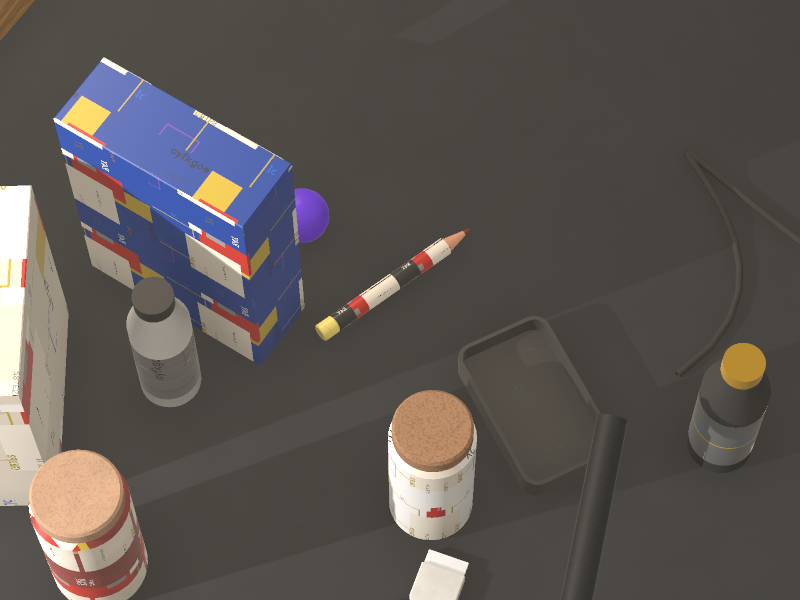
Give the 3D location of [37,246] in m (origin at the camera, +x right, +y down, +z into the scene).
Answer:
(-0.256, -0.038, 1.663)

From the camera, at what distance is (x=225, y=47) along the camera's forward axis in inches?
75.82

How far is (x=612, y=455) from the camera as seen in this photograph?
5.376ft

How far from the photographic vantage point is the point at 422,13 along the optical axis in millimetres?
1940

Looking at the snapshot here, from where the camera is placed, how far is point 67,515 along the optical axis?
5.212 feet

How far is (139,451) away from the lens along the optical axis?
1.769 m

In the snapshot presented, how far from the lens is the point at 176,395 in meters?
1.768

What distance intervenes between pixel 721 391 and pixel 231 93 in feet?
1.629

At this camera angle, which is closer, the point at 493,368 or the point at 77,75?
the point at 493,368

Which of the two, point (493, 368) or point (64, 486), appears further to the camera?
point (493, 368)

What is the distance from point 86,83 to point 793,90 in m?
0.598

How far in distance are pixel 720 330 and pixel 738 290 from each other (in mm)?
38

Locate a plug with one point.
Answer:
(439, 578)

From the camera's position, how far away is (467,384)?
1.781 metres

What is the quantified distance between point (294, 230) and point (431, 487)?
21.5cm

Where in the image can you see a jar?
(88, 527)

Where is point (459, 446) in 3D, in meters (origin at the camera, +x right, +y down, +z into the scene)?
(0.041, 0.100, 1.612)

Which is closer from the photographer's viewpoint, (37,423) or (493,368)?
(37,423)

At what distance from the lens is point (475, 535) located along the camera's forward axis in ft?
5.706
